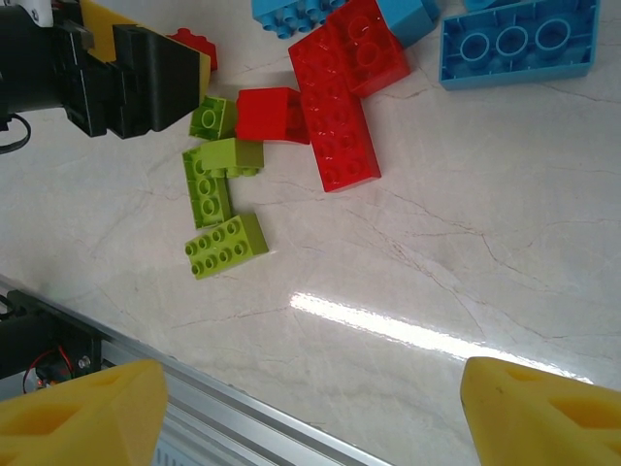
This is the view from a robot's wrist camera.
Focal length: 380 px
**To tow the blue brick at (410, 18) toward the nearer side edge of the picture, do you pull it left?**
No

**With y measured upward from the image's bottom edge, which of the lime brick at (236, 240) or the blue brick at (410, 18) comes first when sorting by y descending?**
The blue brick

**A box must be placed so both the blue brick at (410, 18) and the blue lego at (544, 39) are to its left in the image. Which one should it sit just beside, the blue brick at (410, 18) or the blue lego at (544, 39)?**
The blue lego

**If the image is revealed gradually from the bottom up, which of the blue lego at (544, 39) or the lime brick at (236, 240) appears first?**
The lime brick

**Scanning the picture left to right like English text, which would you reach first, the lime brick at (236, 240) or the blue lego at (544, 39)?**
The lime brick

